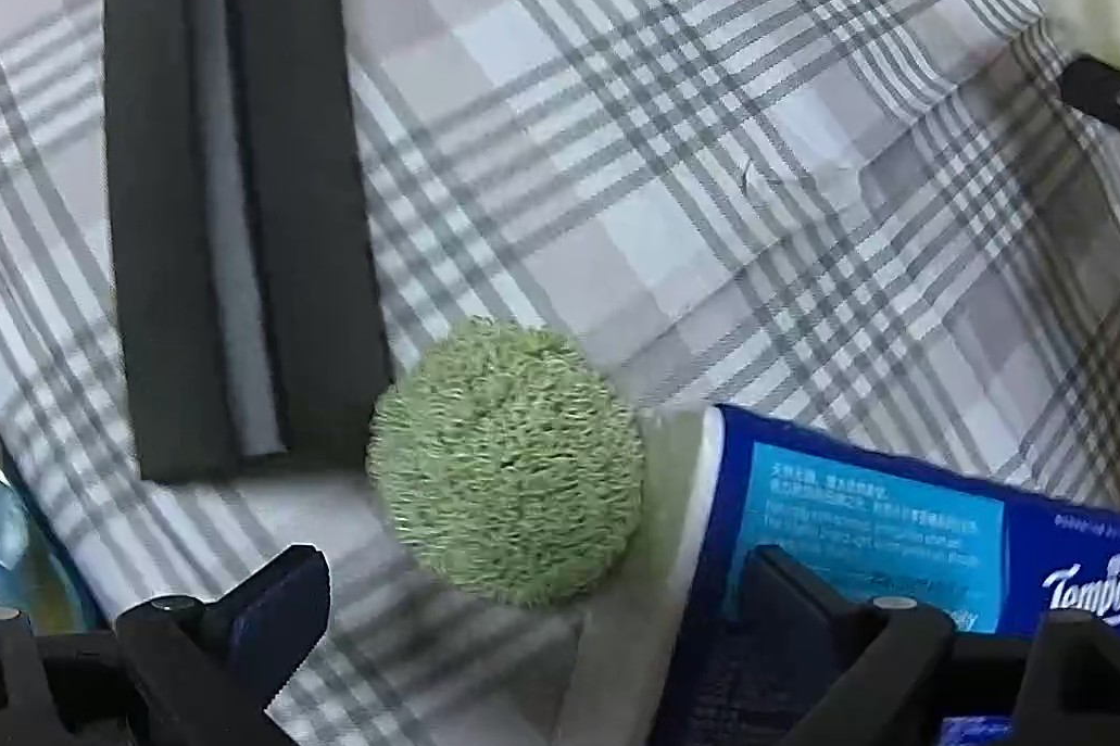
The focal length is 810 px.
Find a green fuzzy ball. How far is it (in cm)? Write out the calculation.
Position in the image: (504, 462)
Edge pixels: (416, 364), (607, 577)
Size in the image = √((607 − 416)² + (577 − 364)²) = 286 px
Actual size ≈ 6.1 cm
Distance from the camera = focal length × actual size ÷ size in the image = 810 × 6.1 ÷ 286 = 17.3 cm
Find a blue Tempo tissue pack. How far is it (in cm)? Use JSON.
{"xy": [893, 532], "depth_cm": 16.1}
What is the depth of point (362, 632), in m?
0.200
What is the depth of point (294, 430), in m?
0.144
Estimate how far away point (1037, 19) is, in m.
0.293
